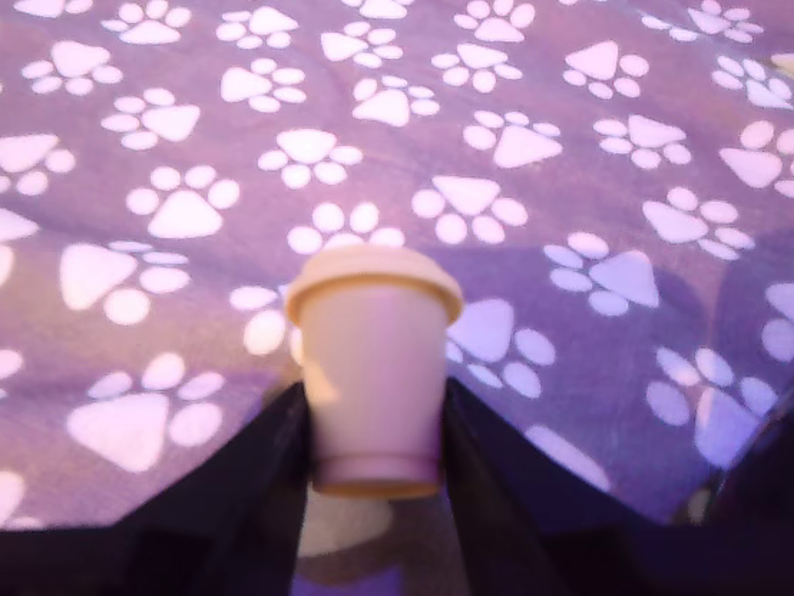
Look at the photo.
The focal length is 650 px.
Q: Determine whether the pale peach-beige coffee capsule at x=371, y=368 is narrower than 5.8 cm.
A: Yes
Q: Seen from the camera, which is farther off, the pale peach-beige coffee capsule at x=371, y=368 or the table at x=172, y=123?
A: The table
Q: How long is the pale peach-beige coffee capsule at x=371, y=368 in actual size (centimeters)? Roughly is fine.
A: 4 cm
